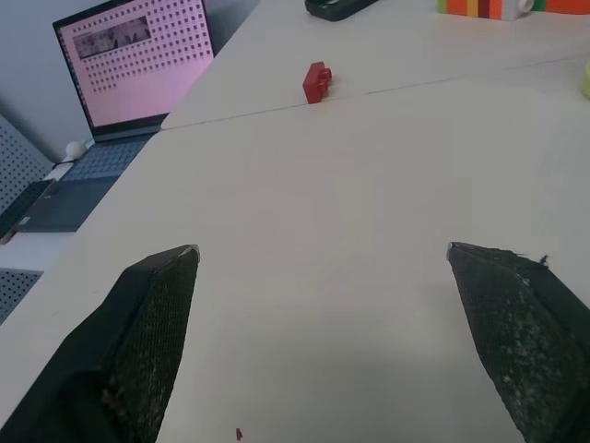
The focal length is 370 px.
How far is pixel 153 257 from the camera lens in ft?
0.280

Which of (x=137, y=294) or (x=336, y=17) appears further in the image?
(x=336, y=17)

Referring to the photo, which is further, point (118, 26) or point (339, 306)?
point (118, 26)

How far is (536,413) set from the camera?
6.7 centimetres

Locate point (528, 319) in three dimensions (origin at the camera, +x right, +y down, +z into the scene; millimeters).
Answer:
(44, 18, 68)

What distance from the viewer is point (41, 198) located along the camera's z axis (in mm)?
687

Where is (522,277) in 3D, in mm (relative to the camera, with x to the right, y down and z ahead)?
(44, 11, 71)

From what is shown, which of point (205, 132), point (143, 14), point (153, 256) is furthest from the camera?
point (143, 14)

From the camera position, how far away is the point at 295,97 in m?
0.300

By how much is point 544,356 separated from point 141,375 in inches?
2.85

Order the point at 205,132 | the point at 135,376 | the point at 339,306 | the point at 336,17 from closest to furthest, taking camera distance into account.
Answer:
the point at 135,376 → the point at 339,306 → the point at 205,132 → the point at 336,17

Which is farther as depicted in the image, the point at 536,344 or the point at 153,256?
the point at 153,256

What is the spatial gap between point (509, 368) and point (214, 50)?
0.672 metres

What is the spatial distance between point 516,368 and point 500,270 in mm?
20

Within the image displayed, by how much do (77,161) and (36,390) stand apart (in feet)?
2.706

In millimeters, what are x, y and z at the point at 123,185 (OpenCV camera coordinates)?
(-141, -30, 297)

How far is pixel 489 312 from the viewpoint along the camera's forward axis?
0.267 ft

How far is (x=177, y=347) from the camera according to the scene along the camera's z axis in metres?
0.086

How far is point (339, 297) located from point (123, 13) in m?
0.745

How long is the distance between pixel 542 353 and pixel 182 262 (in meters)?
0.077

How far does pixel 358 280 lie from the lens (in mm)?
134

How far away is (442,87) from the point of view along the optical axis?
24.1cm

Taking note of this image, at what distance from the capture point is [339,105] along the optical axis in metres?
0.265
